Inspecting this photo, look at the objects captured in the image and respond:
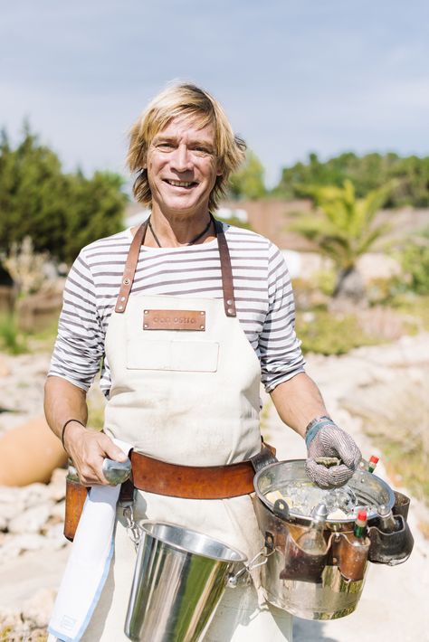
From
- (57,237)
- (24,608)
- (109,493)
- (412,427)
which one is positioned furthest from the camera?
(57,237)

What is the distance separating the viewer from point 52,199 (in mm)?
15055

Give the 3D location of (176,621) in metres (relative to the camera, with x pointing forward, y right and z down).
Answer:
(1.69, -0.09, 0.73)

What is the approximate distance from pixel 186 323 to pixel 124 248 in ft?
1.00

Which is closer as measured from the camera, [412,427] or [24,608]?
[24,608]

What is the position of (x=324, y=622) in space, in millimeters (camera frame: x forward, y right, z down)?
(3348, 531, 1458)

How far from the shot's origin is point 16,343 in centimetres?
1023

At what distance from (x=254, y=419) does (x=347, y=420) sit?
506cm

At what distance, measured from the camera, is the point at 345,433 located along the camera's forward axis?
1.76m

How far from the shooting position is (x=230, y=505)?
1886mm

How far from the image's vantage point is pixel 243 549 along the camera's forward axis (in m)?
1.92

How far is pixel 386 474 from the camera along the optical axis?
523 centimetres

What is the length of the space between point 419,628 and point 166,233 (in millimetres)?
2463

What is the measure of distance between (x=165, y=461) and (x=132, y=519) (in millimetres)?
179

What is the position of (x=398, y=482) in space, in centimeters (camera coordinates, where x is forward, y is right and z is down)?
(514, 137, 120)

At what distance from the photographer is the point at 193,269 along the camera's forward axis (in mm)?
1931

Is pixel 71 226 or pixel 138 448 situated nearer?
pixel 138 448

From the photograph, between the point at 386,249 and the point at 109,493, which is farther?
the point at 386,249

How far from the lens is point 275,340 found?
2.01m

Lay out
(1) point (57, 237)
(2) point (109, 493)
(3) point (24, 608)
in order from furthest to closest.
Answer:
(1) point (57, 237)
(3) point (24, 608)
(2) point (109, 493)

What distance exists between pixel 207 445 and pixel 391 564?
0.54m

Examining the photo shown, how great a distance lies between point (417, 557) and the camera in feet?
13.3

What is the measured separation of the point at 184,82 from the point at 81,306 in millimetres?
718
